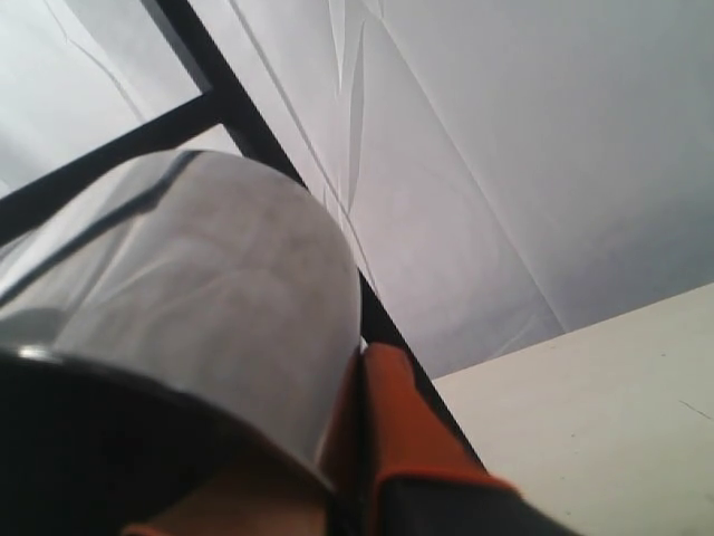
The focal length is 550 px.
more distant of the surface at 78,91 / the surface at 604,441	The surface at 78,91.
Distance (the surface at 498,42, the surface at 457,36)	1.3 in.
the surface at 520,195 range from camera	20.1 in.
